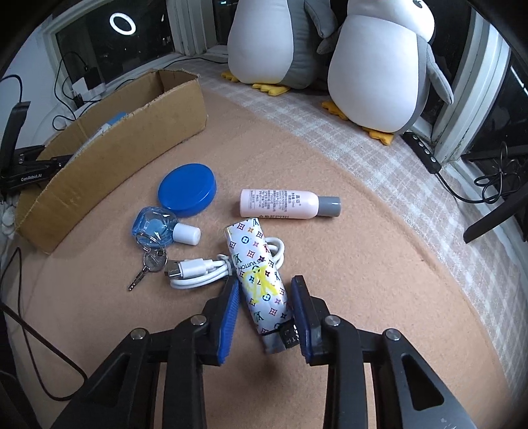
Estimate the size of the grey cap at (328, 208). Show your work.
True span ≈ 1.4 cm
Edges: (328, 216), (329, 196)
Span in the image = √((329 − 328)² + (216 − 196)²) = 20 px
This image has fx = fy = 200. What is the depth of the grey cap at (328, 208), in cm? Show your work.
Distance from the camera = focal length × true span ÷ span in the image = 200 × 1.4 ÷ 20 = 14.0 cm
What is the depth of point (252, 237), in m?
0.12
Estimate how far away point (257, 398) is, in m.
0.09
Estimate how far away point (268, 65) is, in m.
0.22
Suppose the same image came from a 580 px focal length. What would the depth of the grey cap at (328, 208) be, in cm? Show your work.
Distance from the camera = focal length × true span ÷ span in the image = 580 × 1.4 ÷ 20 = 40.6 cm
